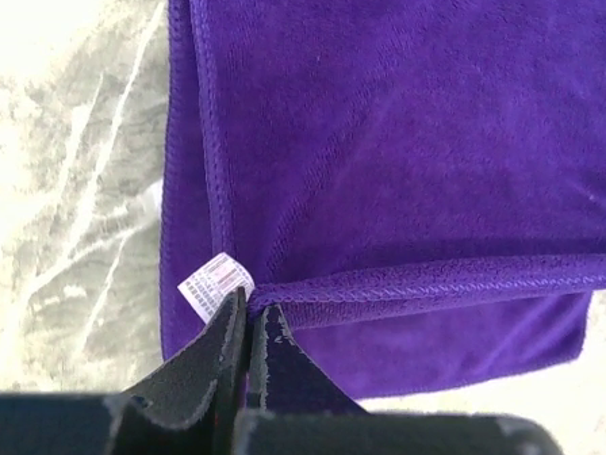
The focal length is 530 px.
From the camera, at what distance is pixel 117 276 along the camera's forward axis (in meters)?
0.23

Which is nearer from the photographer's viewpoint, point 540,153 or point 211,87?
point 211,87

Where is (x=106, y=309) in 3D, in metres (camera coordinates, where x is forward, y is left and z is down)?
(0.229, 0.087, 0.036)

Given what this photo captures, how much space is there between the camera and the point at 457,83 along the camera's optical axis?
0.27m

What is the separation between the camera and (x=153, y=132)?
8.51 inches

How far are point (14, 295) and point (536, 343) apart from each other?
31.4 cm

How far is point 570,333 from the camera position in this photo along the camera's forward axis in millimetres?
365

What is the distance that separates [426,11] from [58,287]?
0.21m

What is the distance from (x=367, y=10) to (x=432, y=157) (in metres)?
0.08

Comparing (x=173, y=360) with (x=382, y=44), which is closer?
(x=173, y=360)

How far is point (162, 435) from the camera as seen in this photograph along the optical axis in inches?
1.63

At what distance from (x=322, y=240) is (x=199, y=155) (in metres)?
0.07

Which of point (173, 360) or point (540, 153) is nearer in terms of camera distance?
point (173, 360)

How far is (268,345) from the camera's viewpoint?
0.334ft

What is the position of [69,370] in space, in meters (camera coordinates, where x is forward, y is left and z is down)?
(0.230, 0.105, 0.064)

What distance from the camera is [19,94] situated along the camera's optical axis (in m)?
0.19

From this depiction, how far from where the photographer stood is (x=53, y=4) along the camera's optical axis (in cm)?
18.8

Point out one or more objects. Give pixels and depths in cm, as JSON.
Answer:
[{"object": "white label", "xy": [213, 285], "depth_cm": 15.3}]
